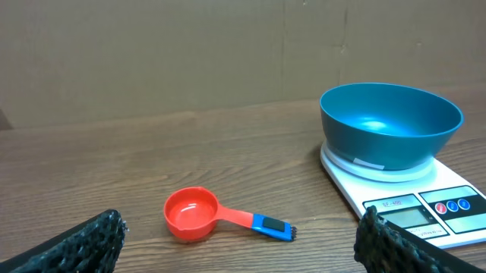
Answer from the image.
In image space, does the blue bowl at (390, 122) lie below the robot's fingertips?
No.

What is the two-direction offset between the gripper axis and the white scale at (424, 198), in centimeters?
21 cm to the right and 12 cm down.

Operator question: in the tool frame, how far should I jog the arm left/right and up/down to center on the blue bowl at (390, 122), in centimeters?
23 cm to the right and 8 cm down.

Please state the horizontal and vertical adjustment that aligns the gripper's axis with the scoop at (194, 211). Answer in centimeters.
6 cm to the left and 15 cm down.

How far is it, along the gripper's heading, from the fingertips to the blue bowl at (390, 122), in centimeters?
29 cm.

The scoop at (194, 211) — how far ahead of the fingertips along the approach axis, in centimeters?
17 cm.

